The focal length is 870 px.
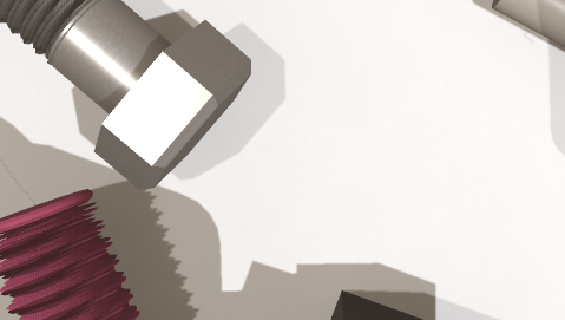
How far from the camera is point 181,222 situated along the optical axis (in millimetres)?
161

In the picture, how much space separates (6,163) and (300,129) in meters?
0.054

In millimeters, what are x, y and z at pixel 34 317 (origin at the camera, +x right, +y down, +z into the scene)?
(-39, 25, 141)

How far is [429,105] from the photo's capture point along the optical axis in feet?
0.511

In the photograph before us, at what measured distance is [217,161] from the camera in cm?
15.9

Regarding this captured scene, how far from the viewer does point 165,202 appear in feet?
0.526

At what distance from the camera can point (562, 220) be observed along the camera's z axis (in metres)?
0.157

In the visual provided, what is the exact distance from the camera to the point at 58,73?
0.521 ft

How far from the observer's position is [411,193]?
0.158m

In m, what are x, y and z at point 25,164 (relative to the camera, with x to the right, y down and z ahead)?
(-0.046, 0.001, 0.161)

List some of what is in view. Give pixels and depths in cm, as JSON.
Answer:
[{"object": "bolt", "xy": [105, 49], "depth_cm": 13.8}]

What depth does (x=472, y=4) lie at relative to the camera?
154 millimetres
